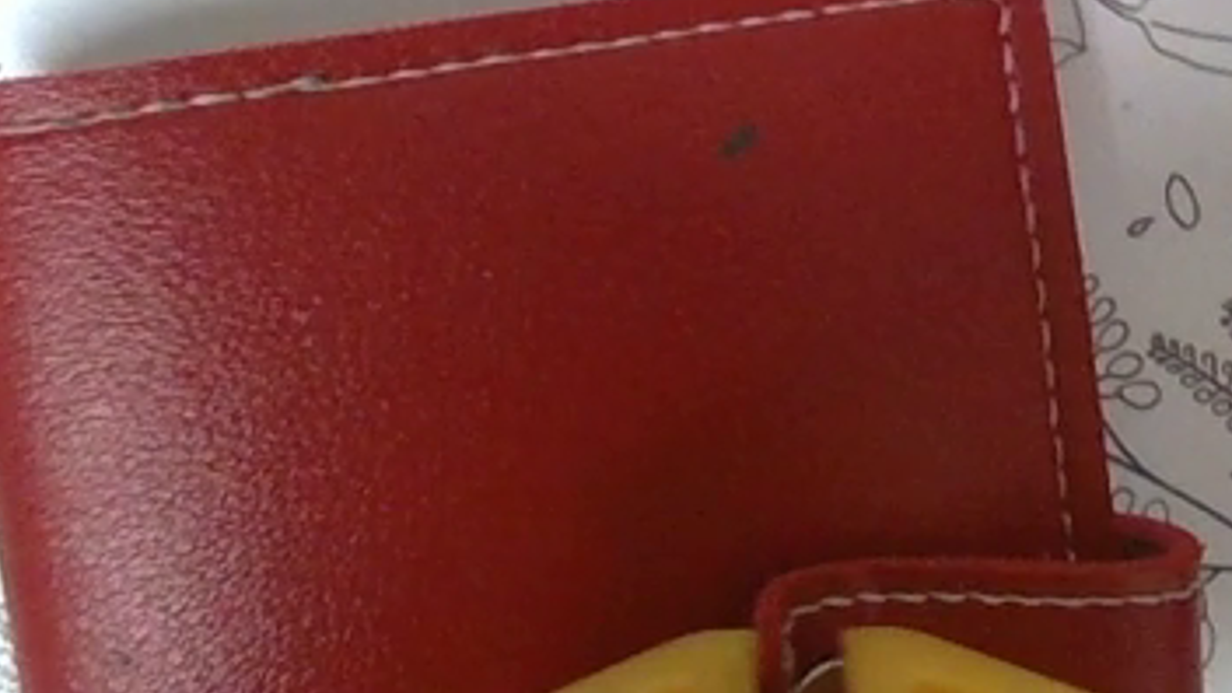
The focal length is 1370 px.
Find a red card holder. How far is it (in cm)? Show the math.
Pixel: (435, 369)
Endpoints: (10, 600), (1099, 451)
Apparent size = √((1099 - 10)² + (600 - 451)²) = 1099 px
True size ≈ 8.0 cm
Distance from the camera = focal length × true size / apparent size = 1370 × 8.0 / 1099 = 10.0 cm
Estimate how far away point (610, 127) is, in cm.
9.7
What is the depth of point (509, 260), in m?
0.10
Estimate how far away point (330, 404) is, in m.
0.10
